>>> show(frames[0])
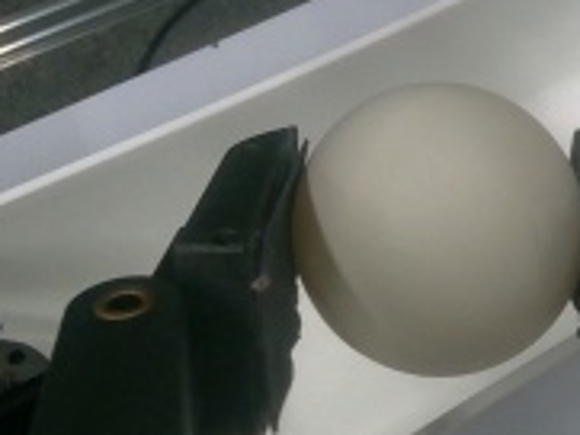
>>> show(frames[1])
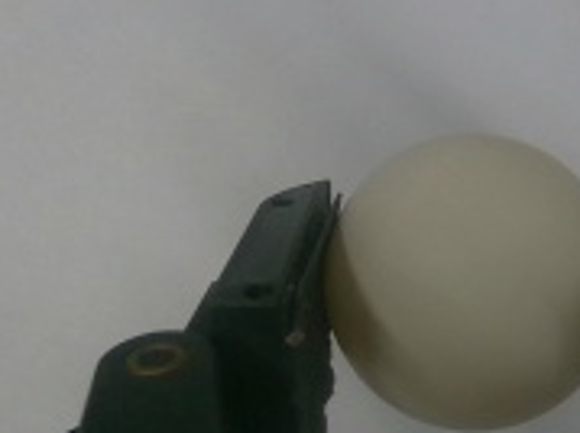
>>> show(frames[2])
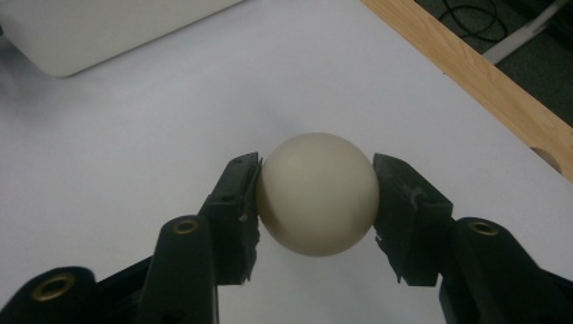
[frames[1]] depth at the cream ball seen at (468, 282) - 8.1 cm
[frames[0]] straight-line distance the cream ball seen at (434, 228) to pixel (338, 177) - 1.4 cm
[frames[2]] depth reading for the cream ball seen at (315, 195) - 8.5 cm
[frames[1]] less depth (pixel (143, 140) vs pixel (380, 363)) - pixel (380, 363)
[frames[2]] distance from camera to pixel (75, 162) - 26.0 cm
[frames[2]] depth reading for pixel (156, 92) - 29.8 cm
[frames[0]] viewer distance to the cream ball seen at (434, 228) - 8.2 cm
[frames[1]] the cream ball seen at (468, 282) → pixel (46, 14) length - 20.3 cm
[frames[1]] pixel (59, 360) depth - 20.9 cm
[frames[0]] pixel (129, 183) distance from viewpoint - 19.3 cm
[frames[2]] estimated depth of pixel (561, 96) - 123.0 cm
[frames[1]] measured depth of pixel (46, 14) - 24.3 cm
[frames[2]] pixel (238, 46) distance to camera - 33.5 cm
